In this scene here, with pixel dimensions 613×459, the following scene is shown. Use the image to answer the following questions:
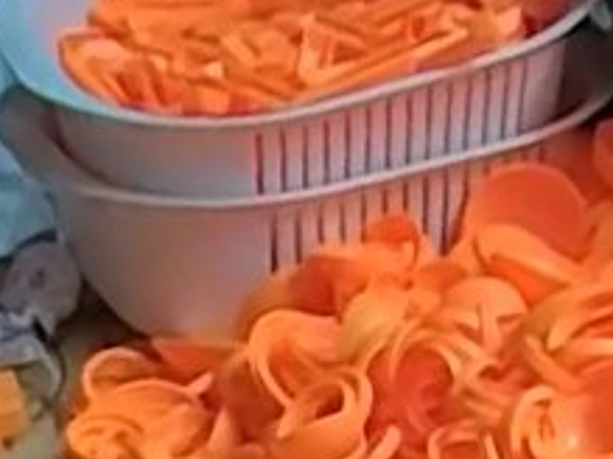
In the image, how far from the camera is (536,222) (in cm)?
71.9

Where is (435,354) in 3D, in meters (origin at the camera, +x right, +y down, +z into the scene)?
(0.048, 0.046, 0.581)

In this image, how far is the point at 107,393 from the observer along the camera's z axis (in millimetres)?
690

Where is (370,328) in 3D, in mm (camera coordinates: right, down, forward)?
(25, 38, 603)

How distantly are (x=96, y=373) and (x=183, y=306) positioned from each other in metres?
0.079

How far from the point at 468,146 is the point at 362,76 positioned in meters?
0.062

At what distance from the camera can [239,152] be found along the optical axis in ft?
2.204

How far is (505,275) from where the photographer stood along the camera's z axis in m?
0.647

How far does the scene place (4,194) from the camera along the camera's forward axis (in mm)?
1096

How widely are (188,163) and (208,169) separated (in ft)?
0.040

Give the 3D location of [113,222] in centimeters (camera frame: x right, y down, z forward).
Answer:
(-9.0, -0.3, 73.5)

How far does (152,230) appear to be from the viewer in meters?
0.732

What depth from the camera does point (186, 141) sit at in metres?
0.686

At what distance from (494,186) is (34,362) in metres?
0.231

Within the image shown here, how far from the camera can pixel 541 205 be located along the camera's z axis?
72.0 cm

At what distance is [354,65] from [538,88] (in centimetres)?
8.8

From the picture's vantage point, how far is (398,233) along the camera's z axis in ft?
2.288
